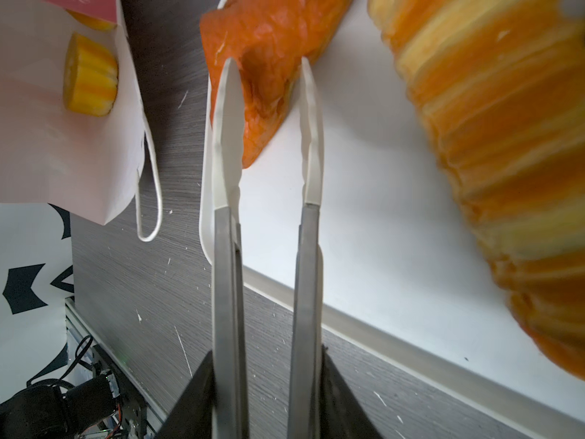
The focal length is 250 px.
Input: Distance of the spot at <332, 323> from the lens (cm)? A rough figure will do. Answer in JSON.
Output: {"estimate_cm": 17}
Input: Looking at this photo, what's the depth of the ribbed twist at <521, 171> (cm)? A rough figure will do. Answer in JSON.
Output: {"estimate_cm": 10}
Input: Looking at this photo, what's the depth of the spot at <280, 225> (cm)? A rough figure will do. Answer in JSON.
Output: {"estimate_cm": 19}
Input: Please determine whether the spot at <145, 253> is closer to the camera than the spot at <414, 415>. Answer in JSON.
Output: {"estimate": false}
